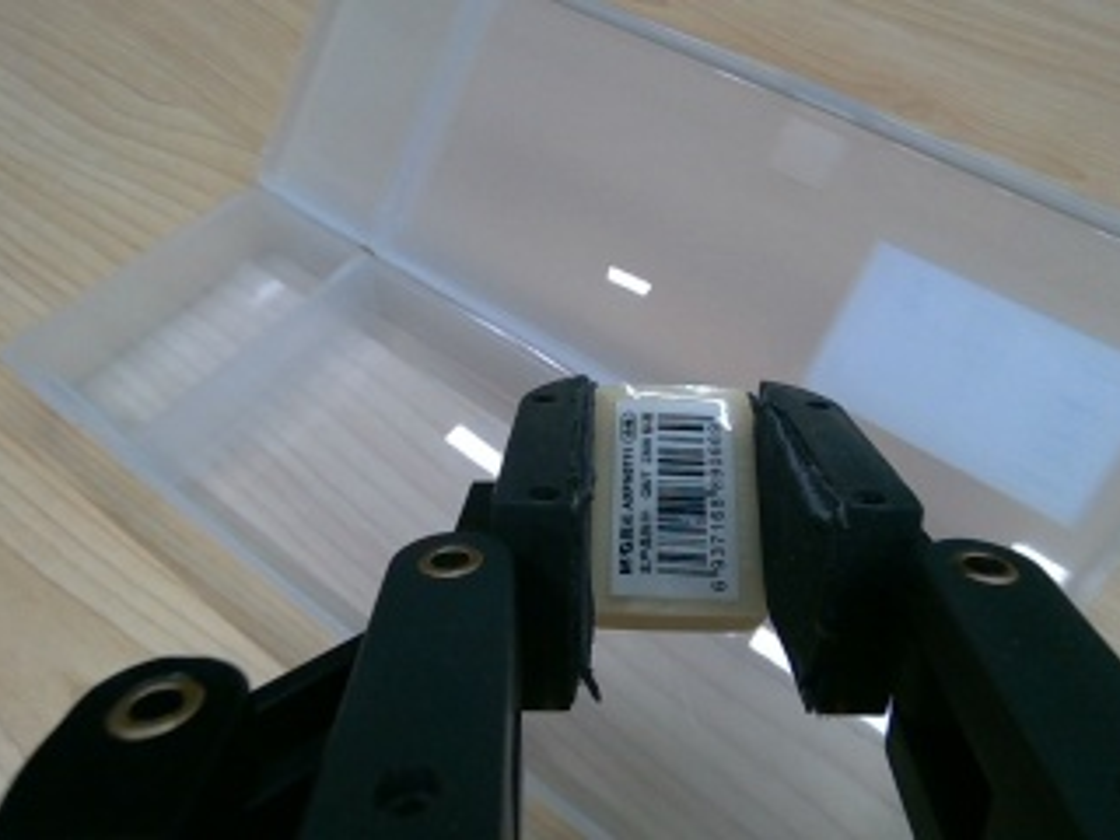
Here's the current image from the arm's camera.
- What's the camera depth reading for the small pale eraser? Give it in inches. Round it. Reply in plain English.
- The camera is separated from the small pale eraser by 3 inches.
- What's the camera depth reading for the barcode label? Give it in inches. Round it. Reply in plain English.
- The camera is separated from the barcode label by 4 inches.
